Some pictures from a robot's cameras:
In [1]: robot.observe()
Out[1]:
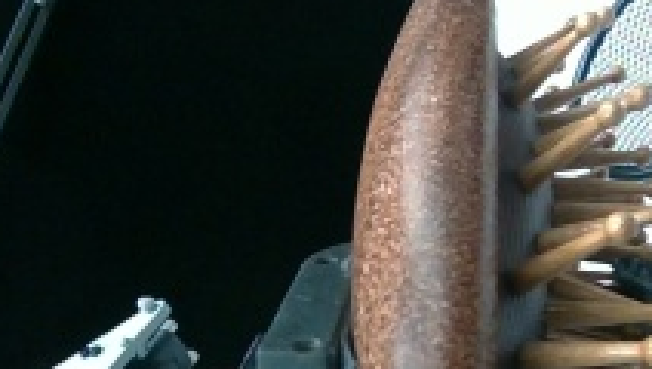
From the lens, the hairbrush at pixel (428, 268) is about 0.06 m away.
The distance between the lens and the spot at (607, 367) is 0.08 m.
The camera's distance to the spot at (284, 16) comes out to 1.43 m.
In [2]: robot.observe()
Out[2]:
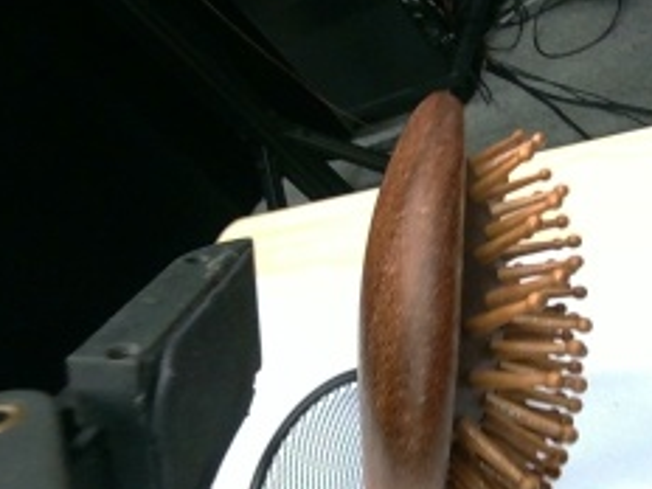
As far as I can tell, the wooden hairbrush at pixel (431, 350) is 0.09 m from the camera.
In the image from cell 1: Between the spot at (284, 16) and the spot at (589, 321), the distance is 1.40 m.
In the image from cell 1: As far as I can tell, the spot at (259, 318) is 1.40 m from the camera.
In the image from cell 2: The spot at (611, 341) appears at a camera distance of 0.28 m.
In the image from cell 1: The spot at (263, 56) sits 1.41 m from the camera.
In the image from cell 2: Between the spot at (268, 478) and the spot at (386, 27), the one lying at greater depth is the spot at (386, 27).
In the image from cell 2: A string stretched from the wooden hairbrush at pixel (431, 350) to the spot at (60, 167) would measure 1.46 m.
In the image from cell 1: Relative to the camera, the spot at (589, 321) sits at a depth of 0.08 m.
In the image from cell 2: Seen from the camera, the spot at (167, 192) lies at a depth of 1.61 m.
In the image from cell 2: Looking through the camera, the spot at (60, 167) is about 1.42 m away.
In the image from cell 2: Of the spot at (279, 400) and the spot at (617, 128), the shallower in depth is the spot at (279, 400).
